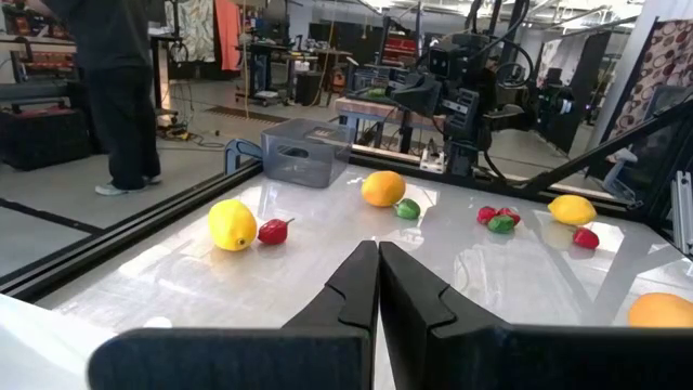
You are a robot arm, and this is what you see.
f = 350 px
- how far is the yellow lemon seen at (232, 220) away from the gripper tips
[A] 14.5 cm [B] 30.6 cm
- [B]
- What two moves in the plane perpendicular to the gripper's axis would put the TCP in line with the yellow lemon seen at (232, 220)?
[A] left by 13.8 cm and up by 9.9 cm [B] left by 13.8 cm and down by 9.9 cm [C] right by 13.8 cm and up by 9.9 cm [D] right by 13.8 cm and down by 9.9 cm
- [B]
